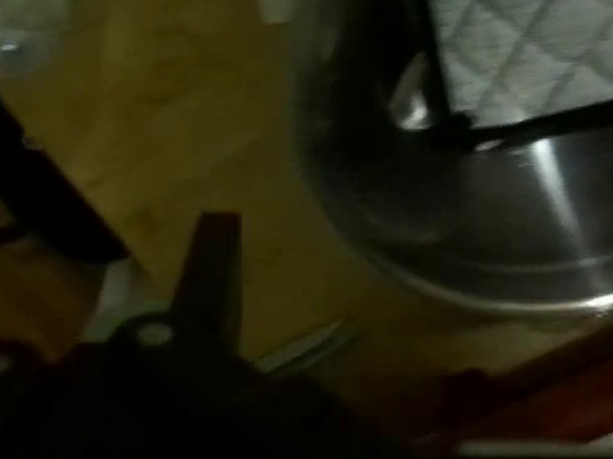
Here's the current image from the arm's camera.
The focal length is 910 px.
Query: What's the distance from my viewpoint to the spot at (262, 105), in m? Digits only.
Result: 0.521
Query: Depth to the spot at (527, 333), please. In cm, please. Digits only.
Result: 63.8
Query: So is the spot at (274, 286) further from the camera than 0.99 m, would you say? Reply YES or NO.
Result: NO
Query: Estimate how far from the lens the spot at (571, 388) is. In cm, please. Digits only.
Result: 64.3
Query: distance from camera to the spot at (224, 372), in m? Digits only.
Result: 0.107
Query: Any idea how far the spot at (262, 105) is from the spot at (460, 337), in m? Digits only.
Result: 0.227
